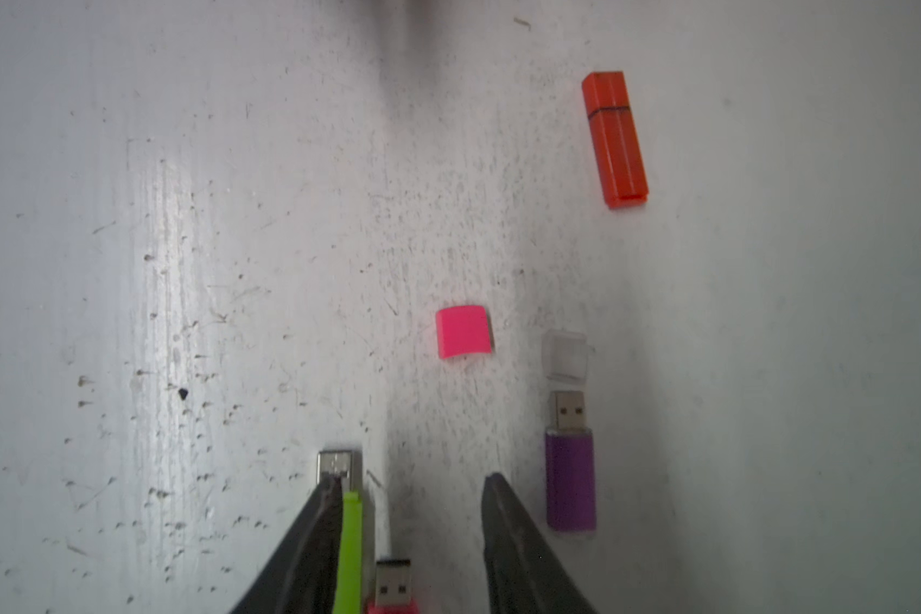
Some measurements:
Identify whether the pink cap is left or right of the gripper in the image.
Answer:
It's right for the pink cap.
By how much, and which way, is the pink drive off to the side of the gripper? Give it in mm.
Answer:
Should be 7 millimeters to the left.
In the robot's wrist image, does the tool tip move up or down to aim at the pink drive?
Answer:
Down, in the image.
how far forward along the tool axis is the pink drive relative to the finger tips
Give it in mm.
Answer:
Approx. 5 millimeters.
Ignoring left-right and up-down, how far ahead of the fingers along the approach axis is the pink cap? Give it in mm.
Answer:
About 50 millimeters, forward only.
